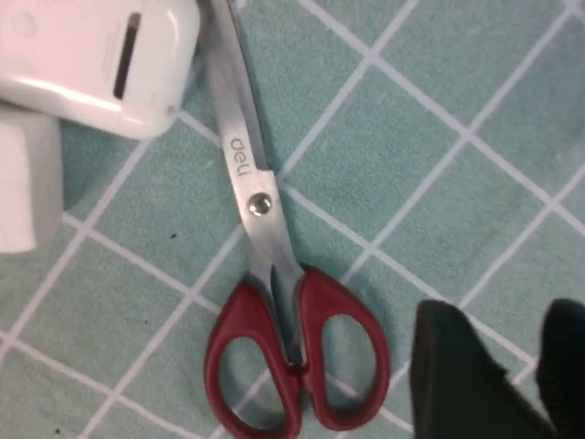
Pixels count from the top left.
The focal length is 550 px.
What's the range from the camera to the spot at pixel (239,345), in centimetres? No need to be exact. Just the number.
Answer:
20
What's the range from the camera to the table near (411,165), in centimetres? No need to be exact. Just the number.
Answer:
18
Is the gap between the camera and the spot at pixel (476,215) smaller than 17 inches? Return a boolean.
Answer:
True
